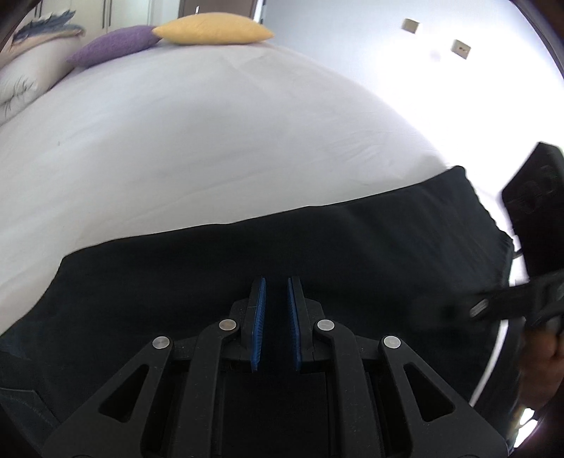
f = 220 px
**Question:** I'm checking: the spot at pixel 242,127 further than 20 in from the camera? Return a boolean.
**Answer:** False

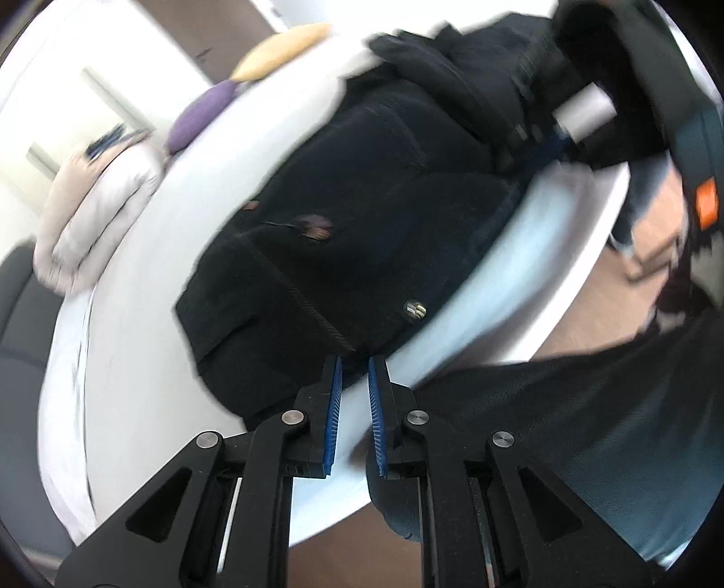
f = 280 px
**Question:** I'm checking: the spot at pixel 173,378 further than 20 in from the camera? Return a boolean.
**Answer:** False

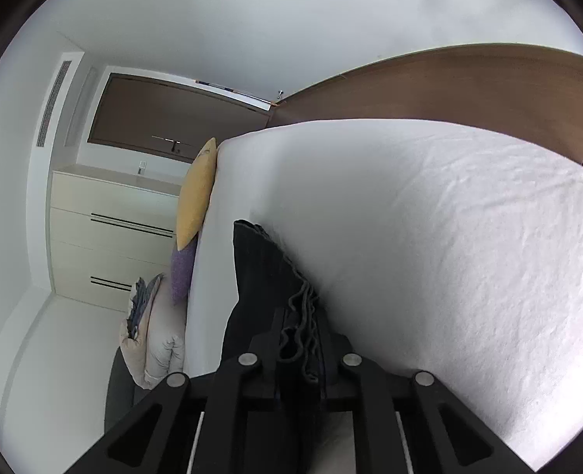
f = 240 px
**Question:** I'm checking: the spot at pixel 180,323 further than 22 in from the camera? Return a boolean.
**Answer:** True

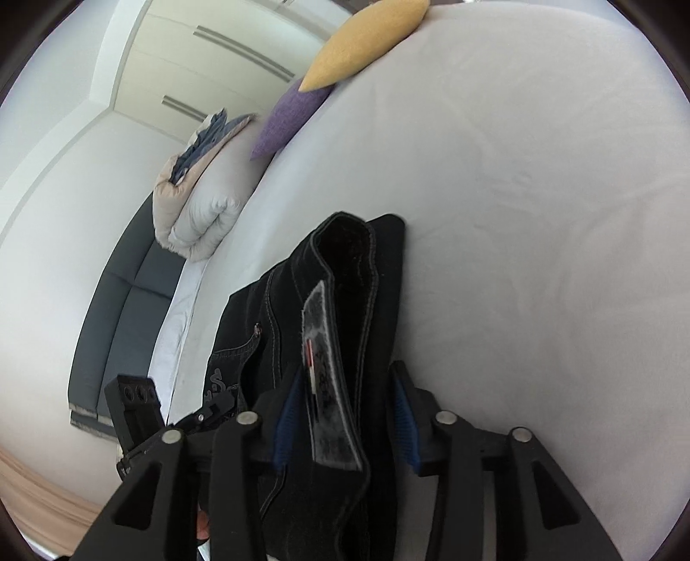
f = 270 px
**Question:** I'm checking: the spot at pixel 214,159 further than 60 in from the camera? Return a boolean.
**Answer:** False

